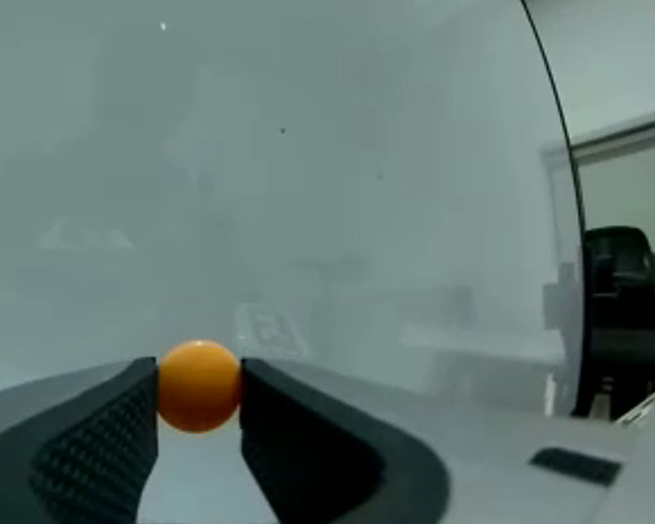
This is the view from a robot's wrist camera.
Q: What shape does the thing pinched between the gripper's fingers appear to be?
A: Round, like a ball
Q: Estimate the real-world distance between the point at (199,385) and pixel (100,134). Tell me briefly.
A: approx 11.1 cm
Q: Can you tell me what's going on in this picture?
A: Two dark gripper fingers hold a small orange object in front of a large, glossy pale surface, with part of a room and what looks like a black chair visible at the right.
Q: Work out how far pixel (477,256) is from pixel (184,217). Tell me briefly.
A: Best guess: 27.7 cm.
